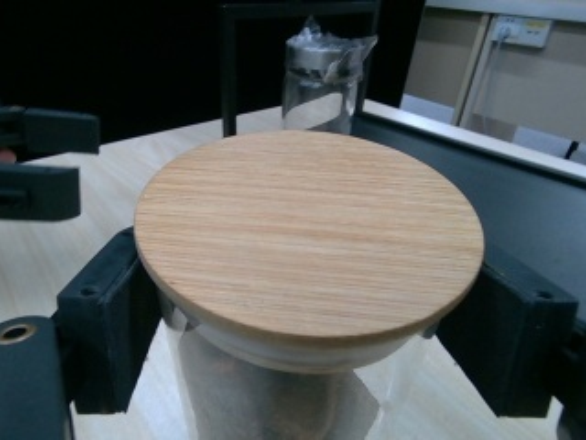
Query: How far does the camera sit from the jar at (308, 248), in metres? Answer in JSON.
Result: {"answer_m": 0.069}
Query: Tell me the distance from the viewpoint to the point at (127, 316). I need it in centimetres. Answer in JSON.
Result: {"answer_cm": 6.9}
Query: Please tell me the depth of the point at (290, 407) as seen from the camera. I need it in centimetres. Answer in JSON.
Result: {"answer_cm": 6.5}
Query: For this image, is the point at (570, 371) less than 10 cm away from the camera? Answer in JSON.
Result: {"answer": true}
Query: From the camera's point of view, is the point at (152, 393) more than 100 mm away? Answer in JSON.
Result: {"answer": true}
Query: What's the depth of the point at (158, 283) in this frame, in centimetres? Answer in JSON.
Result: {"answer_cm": 6.3}
